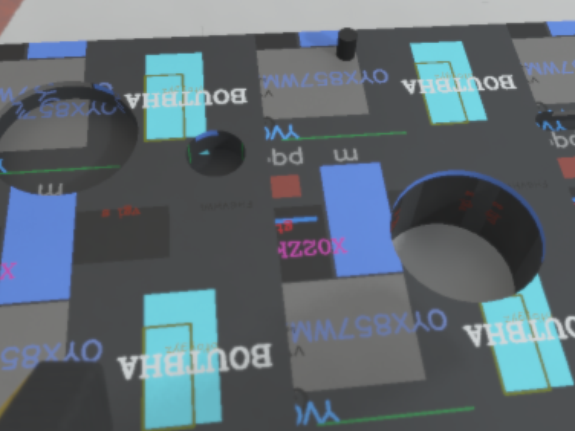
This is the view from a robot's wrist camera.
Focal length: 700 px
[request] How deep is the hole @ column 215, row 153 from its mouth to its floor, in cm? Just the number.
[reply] 0.7
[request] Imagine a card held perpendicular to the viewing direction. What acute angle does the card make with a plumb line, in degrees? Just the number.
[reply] 56
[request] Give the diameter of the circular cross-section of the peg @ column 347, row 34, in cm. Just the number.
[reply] 0.5
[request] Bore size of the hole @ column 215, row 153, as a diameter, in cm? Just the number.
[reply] 1.5
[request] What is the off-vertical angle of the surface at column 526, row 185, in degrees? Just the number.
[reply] 90
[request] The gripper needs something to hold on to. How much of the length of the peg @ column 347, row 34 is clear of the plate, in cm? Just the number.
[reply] 0.7
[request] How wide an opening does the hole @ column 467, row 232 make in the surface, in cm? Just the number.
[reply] 3.8
